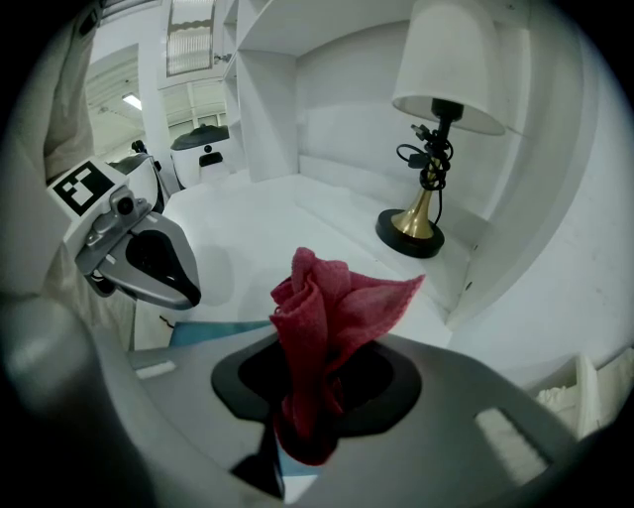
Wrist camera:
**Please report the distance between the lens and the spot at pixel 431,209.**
Somewhere near 29.8 centimeters.

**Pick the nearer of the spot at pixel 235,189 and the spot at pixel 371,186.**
It looks like the spot at pixel 371,186 is nearer.

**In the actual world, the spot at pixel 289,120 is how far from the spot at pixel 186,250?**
My estimate is 62.3 centimeters.

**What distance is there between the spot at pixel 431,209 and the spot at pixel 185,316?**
Roughly 50.2 centimeters in a straight line.

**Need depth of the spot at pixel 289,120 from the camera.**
Its depth is about 47.4 centimeters.

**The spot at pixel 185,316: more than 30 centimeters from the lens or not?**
No.

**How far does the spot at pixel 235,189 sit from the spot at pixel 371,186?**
approx 49.4 centimeters

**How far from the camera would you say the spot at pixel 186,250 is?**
The spot at pixel 186,250 sits about 12.6 centimeters away.

